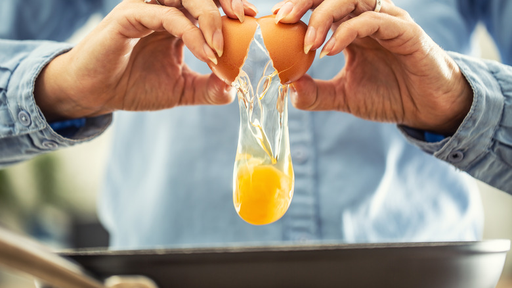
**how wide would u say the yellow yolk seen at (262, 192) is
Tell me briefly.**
Probably around 3.9 centimeters.

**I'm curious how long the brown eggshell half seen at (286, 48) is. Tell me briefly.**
About 4.3 centimeters.

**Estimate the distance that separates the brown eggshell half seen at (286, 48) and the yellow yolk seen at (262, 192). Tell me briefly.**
About 9.3 centimeters apart.

